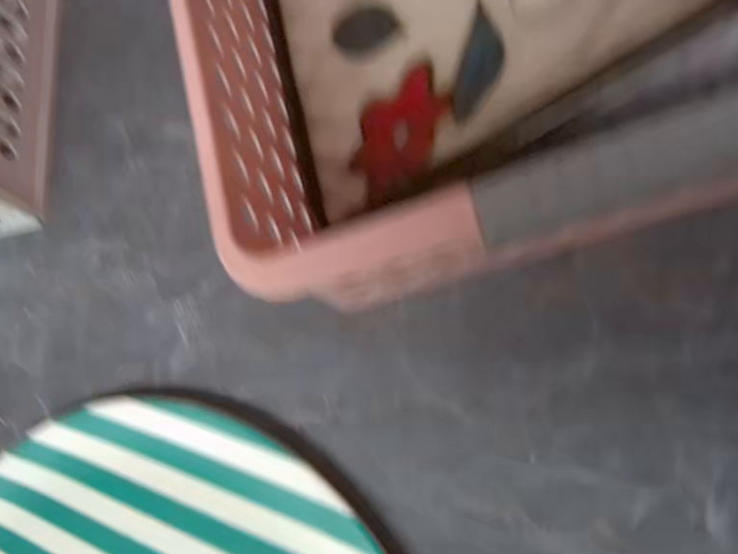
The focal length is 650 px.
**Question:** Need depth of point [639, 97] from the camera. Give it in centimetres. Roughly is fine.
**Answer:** 18

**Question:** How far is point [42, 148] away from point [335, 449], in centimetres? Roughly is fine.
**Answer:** 20

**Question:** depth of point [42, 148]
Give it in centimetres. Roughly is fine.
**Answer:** 30

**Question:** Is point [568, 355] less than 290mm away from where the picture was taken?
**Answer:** yes

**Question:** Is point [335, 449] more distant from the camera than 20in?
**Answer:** no

